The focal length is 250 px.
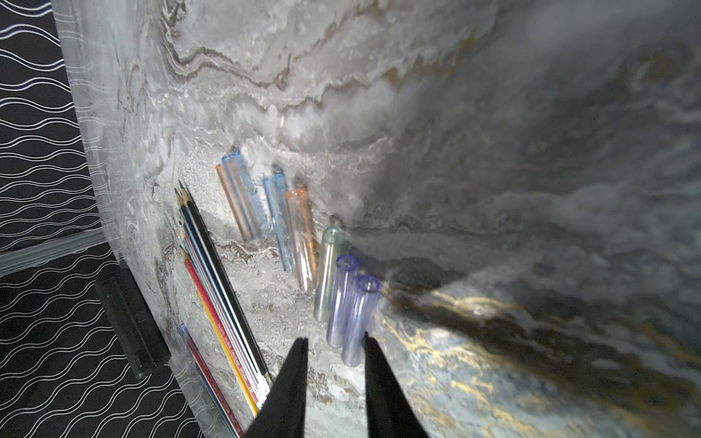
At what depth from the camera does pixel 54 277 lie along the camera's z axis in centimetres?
67.4

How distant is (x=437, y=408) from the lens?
0.339 ft

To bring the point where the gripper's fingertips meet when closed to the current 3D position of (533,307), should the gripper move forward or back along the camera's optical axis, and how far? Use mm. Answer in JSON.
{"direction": "back", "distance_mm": 26}

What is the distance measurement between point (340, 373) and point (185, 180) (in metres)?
0.18

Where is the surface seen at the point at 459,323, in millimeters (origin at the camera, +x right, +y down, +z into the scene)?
(42, 36, 85)

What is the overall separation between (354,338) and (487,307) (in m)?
0.06

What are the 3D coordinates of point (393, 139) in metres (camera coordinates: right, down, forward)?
(0.018, -0.023, 0.081)

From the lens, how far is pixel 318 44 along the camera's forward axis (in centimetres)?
8.8

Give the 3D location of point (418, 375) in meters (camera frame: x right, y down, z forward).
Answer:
(0.034, 0.064, 0.105)

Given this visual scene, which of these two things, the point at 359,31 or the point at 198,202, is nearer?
the point at 359,31

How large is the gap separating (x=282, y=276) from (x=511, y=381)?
0.12 metres

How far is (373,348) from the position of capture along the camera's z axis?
0.08 m

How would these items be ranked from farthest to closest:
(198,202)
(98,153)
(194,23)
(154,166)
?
(98,153) → (154,166) → (198,202) → (194,23)

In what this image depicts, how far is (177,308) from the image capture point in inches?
14.54

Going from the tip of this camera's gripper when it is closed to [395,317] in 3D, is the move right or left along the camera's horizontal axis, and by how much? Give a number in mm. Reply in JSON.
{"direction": "right", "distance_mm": 23}

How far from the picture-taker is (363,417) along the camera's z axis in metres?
0.14

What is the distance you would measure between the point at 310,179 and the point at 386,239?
0.04 meters

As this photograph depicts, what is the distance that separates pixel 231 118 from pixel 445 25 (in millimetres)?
113

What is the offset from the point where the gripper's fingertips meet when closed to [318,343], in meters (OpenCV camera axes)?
(-0.014, 0.022, 0.053)

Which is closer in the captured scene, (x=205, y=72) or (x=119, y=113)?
(x=205, y=72)

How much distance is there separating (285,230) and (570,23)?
0.391 feet

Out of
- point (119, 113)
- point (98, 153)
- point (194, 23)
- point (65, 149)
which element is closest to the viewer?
point (194, 23)

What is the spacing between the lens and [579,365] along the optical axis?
6.6 cm

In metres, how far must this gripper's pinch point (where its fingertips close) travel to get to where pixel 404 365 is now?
0.03

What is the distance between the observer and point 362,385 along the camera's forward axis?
0.433ft

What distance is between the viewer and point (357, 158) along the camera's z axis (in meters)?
0.09
